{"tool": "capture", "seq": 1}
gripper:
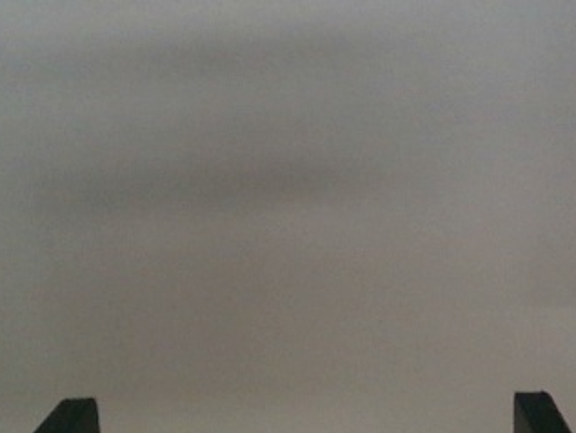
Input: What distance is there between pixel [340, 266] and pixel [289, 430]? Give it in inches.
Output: 7.0 inches
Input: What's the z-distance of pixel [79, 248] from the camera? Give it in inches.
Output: 25.6 inches
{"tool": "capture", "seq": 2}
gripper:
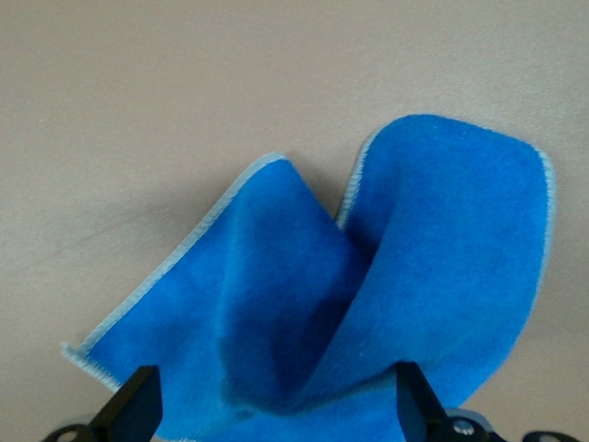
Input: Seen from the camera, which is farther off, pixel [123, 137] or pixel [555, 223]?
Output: pixel [123, 137]
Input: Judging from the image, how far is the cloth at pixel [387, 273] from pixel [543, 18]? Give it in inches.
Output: 5.2 inches
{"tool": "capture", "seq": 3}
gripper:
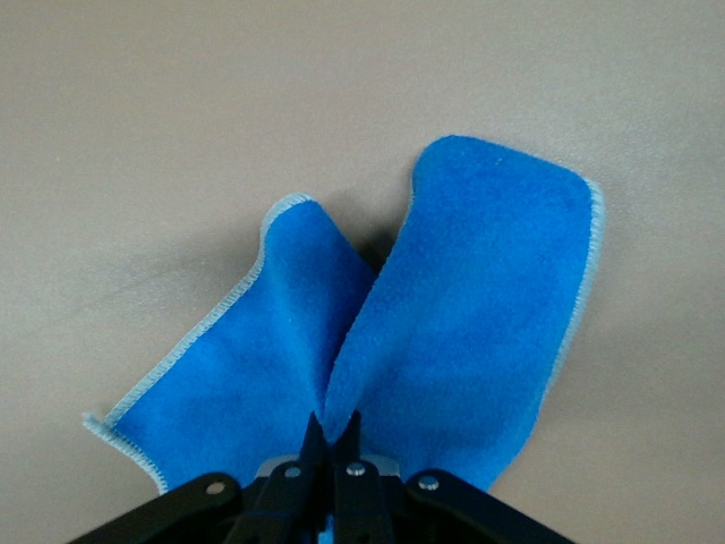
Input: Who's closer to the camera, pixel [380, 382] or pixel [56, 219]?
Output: pixel [380, 382]
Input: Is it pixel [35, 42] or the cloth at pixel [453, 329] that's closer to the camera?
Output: the cloth at pixel [453, 329]
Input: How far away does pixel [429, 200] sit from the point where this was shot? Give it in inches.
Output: 6.4 inches
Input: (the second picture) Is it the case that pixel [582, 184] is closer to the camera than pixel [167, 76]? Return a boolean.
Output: true
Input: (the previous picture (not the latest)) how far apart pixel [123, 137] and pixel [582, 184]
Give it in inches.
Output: 8.6 inches
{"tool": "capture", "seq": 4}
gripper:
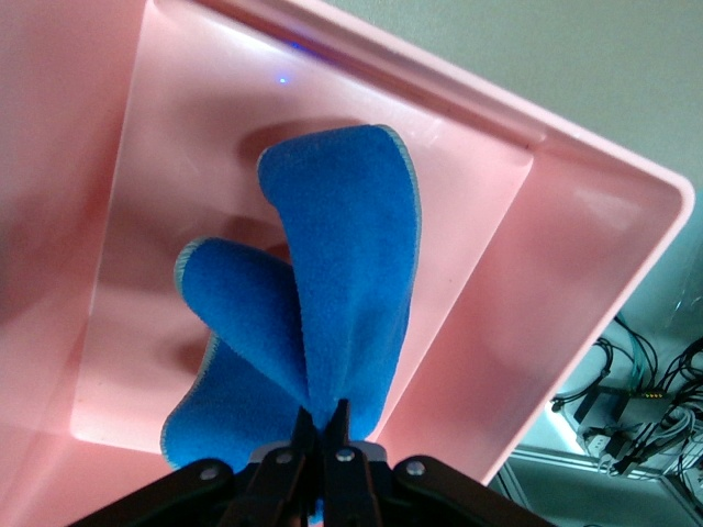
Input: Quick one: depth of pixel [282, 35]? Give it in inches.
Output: 7.9 inches
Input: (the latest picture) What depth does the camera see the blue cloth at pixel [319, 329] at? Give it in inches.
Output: 5.7 inches
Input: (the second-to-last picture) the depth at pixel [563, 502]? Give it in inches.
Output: 7.2 inches
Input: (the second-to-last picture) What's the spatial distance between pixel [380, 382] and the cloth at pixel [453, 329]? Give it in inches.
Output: 1.3 inches
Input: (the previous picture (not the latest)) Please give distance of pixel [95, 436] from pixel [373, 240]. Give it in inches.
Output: 6.5 inches
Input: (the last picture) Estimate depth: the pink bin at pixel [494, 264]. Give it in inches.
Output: 10.2 inches
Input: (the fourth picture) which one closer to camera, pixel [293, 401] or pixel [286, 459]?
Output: pixel [286, 459]
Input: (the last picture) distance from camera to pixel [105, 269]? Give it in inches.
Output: 9.6 inches
